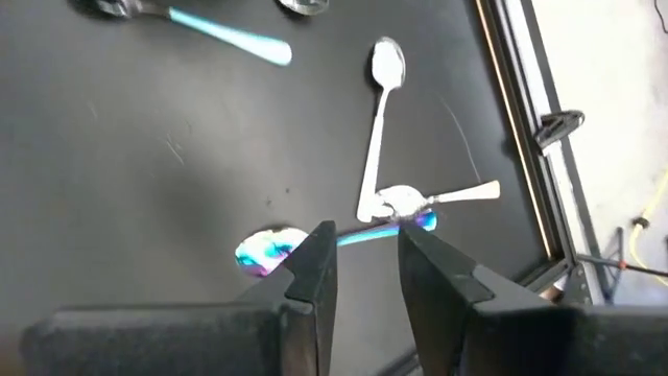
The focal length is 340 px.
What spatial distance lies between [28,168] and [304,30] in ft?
0.77

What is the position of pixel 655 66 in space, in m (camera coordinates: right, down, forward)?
(1.782, -0.675, 1.849)

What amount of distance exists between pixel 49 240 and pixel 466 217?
0.37 meters

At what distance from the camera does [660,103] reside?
1.87 m

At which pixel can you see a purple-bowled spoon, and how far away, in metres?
(269,251), 0.284 metres

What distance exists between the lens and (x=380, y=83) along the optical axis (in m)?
0.32

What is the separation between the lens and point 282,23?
29.3cm

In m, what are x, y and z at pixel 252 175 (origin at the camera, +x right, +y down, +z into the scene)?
(-0.069, -0.011, 0.286)

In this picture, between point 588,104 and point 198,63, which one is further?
point 588,104

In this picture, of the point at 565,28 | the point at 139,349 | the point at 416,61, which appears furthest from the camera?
the point at 565,28

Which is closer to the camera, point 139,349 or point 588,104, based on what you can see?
point 139,349

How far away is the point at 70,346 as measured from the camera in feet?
0.12

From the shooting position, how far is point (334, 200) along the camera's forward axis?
1.032 ft

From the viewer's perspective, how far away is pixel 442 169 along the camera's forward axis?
1.183ft

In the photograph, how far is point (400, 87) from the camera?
338mm

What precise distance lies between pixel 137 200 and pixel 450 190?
297 mm

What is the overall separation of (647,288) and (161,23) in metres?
2.57

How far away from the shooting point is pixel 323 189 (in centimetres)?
31.0
